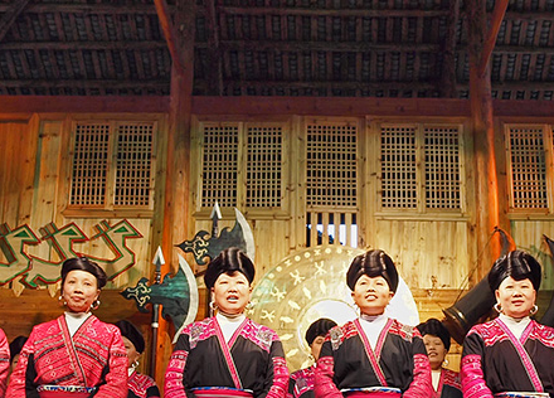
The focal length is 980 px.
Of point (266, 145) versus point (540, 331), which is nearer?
point (540, 331)

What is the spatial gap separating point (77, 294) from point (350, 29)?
8.44 metres

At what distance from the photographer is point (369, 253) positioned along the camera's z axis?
3.99m

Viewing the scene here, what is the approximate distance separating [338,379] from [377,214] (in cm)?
559

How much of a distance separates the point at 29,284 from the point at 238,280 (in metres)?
5.57

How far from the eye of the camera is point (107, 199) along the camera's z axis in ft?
31.4

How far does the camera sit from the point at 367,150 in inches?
380

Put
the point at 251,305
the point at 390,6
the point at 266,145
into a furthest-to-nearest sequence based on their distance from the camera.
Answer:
1. the point at 390,6
2. the point at 266,145
3. the point at 251,305

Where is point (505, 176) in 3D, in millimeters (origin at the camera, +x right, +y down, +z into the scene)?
(2244, -216, 9511)

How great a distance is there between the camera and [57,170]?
383 inches

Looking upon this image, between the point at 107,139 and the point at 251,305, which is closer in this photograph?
the point at 251,305

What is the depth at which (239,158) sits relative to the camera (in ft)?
31.8

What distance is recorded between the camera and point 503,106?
9834 mm

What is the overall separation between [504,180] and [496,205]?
0.53 m

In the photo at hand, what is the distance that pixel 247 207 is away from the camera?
31.2ft

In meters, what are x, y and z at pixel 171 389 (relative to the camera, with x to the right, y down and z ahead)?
(-0.40, 0.74, 3.84)

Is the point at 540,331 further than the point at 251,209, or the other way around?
the point at 251,209

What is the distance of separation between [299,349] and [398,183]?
2.09m

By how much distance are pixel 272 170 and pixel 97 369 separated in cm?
583

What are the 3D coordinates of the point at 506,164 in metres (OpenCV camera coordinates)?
(2.27, -0.34, 9.56)

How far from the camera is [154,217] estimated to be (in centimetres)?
937

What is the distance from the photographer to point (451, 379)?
17.2ft

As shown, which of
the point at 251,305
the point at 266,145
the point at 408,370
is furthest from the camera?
the point at 266,145
